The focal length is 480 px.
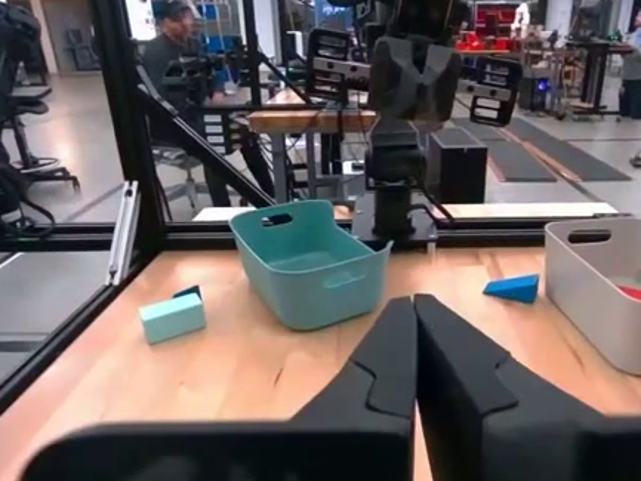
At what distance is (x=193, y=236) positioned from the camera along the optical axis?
2.445ft

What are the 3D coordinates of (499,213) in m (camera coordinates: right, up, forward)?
(0.300, 0.045, 0.773)

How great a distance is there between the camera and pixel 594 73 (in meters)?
4.850

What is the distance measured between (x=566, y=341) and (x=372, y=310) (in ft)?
0.684

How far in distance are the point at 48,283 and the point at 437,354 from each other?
9.232 feet

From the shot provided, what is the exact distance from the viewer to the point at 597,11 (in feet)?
15.097

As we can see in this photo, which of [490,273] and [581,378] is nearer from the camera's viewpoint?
[581,378]

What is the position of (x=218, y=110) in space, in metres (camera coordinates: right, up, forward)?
(-0.404, 0.525, 1.975)

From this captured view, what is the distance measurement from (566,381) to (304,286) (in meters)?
0.262

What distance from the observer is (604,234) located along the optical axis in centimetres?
56.9

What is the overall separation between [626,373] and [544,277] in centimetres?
18.9

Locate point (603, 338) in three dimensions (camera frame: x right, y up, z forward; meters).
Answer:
(0.271, -0.094, 0.433)

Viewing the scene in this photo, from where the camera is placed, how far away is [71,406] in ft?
1.447

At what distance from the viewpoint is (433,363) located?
0.266 feet

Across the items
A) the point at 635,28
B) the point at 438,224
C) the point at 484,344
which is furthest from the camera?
the point at 635,28

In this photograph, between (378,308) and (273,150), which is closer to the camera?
(378,308)

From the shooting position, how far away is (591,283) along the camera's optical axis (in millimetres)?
445

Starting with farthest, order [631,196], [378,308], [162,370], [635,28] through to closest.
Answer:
1. [635,28]
2. [631,196]
3. [378,308]
4. [162,370]

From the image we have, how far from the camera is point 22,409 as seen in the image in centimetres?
44.3

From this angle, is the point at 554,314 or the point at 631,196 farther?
the point at 631,196

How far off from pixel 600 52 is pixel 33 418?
5756mm

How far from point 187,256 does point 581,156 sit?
4.145 m

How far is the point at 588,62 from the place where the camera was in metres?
4.835
